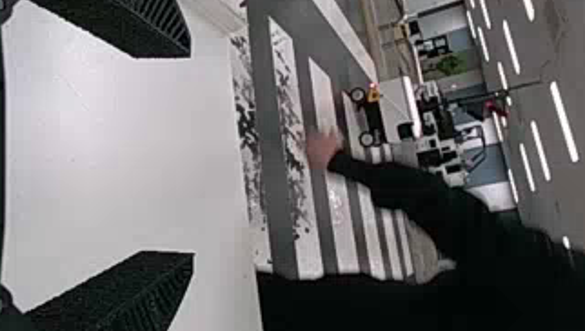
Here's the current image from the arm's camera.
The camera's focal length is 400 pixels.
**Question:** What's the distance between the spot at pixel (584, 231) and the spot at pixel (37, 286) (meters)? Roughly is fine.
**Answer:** 7.37 meters.

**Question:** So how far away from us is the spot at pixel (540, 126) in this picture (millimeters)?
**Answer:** 7067 millimeters.

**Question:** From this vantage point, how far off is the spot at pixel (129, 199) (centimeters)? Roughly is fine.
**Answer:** 48 centimeters.

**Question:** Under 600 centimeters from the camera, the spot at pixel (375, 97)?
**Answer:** Yes.

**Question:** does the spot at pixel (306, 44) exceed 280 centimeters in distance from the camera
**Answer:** Yes.

